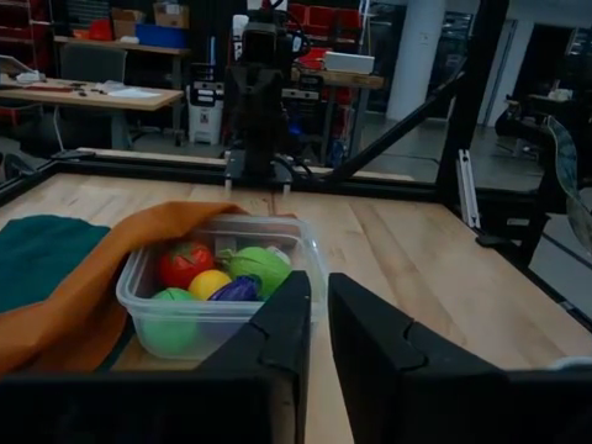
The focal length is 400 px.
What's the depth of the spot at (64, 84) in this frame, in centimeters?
Around 234.8 centimeters.

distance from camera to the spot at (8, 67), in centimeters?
Around 201.4 centimeters.

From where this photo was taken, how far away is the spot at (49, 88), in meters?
I'd estimate 2.119 meters.

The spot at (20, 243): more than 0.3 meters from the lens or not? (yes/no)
yes

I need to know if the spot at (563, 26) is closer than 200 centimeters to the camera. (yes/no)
no

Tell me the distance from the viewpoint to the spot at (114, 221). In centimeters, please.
The camera is 55.1 centimeters from the spot at (114, 221).

